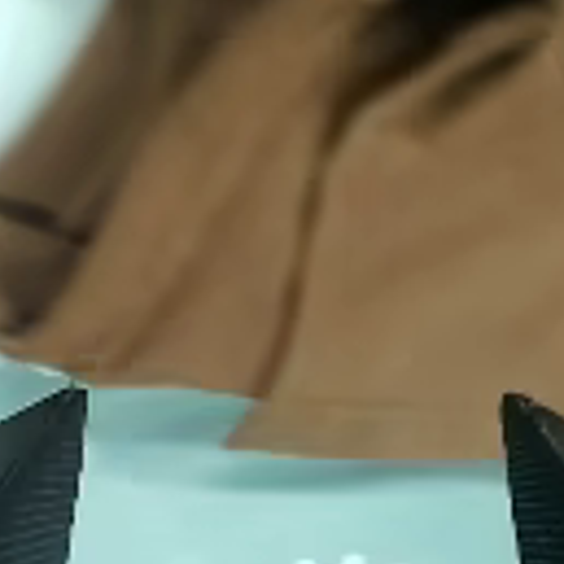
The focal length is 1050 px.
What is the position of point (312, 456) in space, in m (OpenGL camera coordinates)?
(0.010, -0.055, -0.331)

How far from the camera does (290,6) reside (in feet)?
0.934

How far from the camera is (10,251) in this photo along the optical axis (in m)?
0.265

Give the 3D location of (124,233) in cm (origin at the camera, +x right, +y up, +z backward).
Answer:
(-4.1, 1.3, -27.6)

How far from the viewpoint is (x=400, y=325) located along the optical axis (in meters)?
0.332

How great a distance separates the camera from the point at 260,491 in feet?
1.063

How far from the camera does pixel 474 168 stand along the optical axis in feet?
1.093

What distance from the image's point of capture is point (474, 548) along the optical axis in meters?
0.377

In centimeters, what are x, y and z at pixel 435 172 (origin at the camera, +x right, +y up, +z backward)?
(4.8, 3.4, -32.5)

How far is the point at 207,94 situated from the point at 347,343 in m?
0.091

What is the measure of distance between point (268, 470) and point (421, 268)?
0.079 m

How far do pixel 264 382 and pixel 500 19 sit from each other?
133 millimetres

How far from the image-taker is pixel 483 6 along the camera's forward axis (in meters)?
0.318

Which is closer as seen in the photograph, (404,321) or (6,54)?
(6,54)

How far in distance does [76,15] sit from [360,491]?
0.176 meters

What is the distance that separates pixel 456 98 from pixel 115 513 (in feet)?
0.525

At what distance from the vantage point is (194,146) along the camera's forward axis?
0.282 m

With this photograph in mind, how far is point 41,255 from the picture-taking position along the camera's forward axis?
10.59 inches

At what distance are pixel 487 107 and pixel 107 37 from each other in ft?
0.417

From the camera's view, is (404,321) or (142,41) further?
(404,321)
